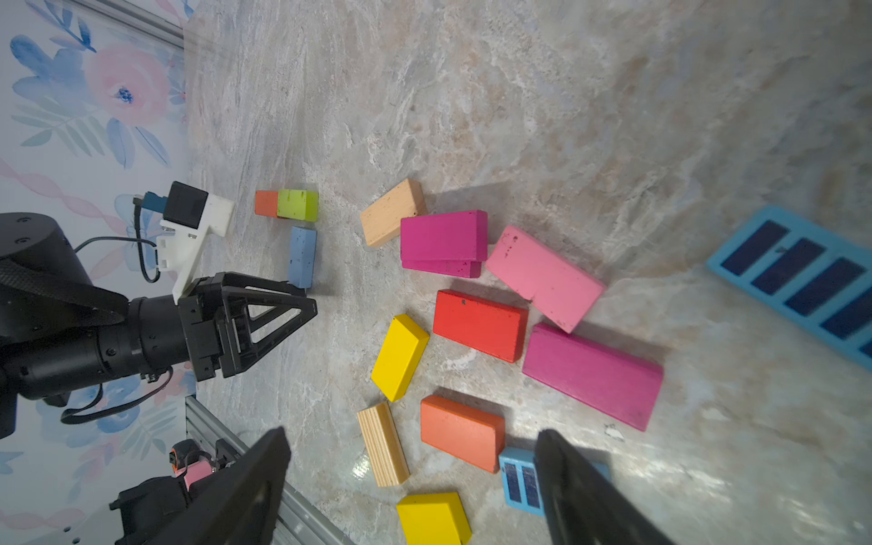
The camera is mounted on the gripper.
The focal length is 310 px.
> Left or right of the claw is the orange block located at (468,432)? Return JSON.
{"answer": "right"}
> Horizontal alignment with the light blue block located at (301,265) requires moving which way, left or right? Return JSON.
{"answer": "left"}
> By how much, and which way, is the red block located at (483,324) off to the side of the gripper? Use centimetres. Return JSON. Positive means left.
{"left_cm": -4.1}
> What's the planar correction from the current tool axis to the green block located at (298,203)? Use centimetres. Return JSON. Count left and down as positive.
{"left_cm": 13.1, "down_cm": -0.3}
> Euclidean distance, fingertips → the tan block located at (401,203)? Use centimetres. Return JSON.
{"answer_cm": 17.6}
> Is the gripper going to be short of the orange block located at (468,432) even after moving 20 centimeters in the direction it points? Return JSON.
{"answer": false}
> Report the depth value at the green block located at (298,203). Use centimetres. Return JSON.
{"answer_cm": 33.1}
